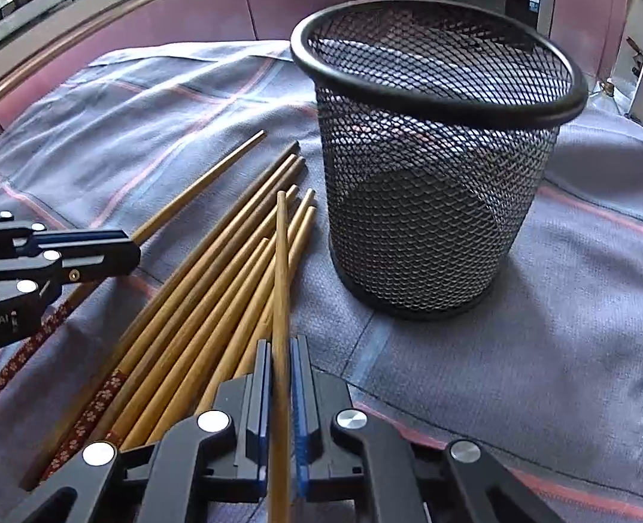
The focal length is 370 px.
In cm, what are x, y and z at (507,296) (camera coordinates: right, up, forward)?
(8.3, -1.5, 14.8)

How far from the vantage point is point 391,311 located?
0.147 m

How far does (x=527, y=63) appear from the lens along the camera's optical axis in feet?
0.345

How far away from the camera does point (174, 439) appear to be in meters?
0.068

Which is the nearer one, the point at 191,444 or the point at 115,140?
the point at 191,444

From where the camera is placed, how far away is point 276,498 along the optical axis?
92 millimetres

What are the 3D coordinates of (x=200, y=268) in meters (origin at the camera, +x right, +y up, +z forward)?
(-0.056, -0.003, 0.163)

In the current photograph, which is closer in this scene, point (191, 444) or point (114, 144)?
point (191, 444)

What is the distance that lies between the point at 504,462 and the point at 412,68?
0.501 feet

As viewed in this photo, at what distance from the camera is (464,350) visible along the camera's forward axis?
0.446 ft

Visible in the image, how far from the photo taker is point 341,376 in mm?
136

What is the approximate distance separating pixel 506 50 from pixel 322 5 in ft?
4.592

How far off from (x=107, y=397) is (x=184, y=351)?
0.130 feet

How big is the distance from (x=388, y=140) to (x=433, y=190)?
0.72 inches

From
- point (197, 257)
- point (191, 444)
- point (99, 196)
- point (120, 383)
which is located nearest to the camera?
point (191, 444)

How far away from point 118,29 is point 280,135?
2.048 feet

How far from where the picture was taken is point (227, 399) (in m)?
0.089

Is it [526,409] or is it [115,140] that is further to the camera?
[115,140]

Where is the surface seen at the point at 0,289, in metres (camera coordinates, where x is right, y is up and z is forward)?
(-0.106, -0.009, 0.087)

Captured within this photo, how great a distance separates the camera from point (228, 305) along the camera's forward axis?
5.95 inches

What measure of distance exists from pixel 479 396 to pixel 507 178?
0.081m

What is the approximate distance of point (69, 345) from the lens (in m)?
0.148

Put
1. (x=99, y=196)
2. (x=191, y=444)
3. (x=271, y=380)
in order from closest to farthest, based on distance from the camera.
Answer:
(x=191, y=444) < (x=271, y=380) < (x=99, y=196)
